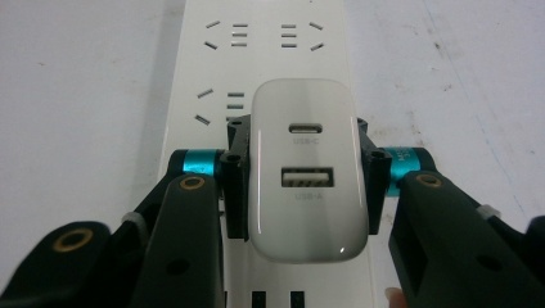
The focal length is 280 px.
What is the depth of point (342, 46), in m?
0.14
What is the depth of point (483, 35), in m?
0.18
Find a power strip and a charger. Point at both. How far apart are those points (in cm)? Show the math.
Power strip: pixel (262, 58), depth ≈ 13.7 cm
Charger: pixel (309, 171), depth ≈ 8.7 cm
Difference across the image ≈ 5.5 cm
Depth difference = 13.7 - 8.7 = 5.0 cm
Straight-line distance = √(difference across the image² + depth difference²) = √(5.5² + 5.0²) = 7.4 cm
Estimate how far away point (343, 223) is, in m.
0.08
